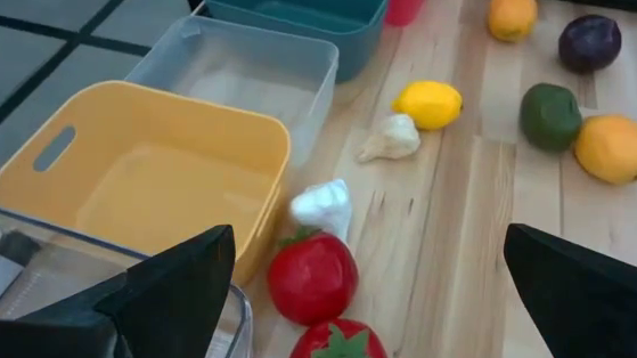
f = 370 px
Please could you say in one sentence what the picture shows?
The picture shows a dark gripper over a wooden surface with colourful produce items and plastic containers.
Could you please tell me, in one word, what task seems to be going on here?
Sorting
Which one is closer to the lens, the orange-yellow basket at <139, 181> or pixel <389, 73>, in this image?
That's the orange-yellow basket at <139, 181>.
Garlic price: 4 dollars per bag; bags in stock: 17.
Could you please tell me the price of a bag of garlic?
4 dollars per bag
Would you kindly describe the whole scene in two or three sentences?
Various fruits and vegetables, or toy versions of them, are spread over a light wooden surface, including red tomatoes, garlic and a yellow lemon. Several plastic containers, among them a yellow-orange one, a clear one and a teal one, stand on the left. Two dark gripper fingers reach in from the lower corners.
